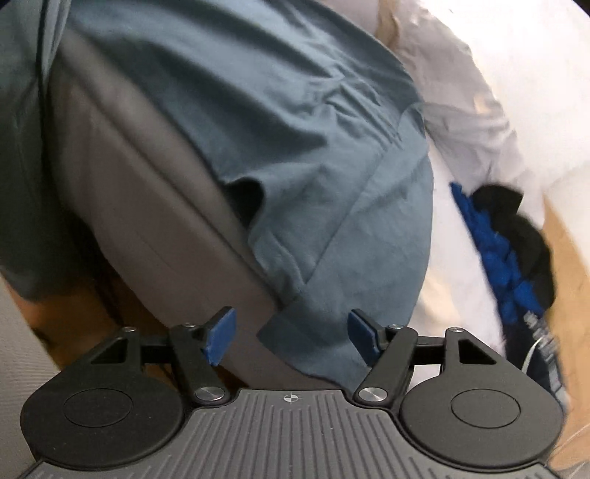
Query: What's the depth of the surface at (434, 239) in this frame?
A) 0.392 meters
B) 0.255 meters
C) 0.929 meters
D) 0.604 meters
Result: A)
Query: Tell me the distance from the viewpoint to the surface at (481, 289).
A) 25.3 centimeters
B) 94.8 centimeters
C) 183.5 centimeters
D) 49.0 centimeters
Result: D)
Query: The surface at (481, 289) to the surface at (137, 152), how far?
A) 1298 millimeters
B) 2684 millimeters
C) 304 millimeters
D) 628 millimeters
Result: D)
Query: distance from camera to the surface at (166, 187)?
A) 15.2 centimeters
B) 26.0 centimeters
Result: A)
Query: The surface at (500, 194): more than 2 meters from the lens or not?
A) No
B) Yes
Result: A)
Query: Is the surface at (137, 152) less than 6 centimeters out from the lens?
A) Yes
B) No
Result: B)
